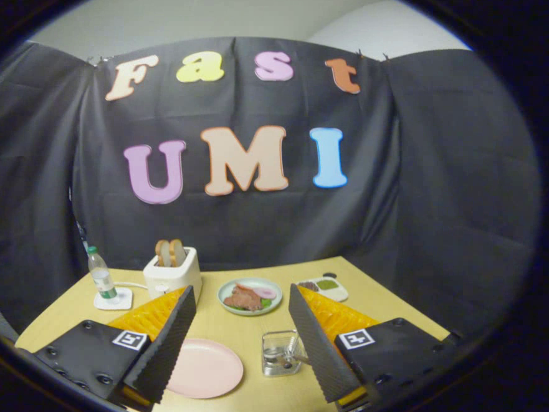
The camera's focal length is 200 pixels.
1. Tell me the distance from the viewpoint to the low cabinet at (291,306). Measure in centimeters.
no low cabinet visible
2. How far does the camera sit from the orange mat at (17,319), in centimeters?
not in this picture
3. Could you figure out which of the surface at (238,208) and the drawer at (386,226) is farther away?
drawer not found
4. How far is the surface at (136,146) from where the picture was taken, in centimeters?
70.1 cm
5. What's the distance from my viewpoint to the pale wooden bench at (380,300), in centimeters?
54.4 cm
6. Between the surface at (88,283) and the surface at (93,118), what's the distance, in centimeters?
88.2 cm
